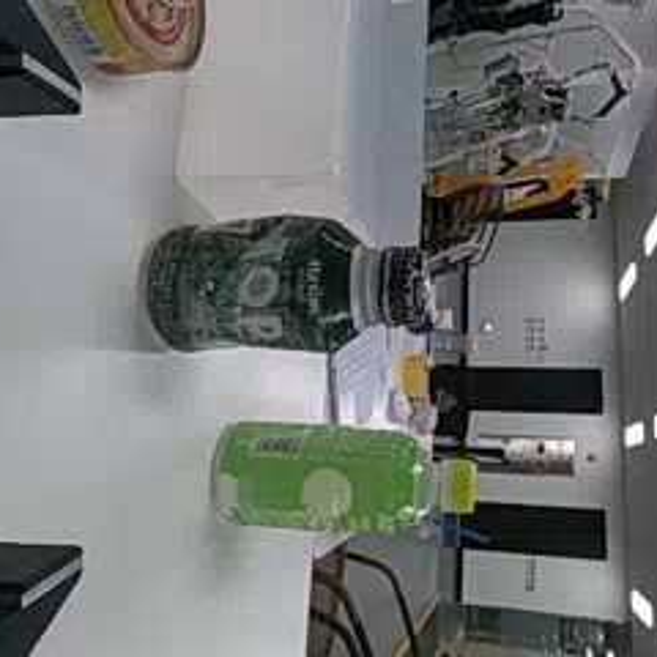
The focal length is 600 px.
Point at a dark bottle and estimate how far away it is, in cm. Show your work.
Position in the image: (272, 280)
Edges: (143, 284), (428, 284)
Apparent size = 428 - 143 = 285 px
Real size: about 13.7 cm
Depth = focal length * real size / apparent size = 600 * 13.7 / 285 = 28.8 cm
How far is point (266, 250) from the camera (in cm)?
27.8
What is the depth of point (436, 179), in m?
4.893
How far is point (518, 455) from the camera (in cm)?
920.9
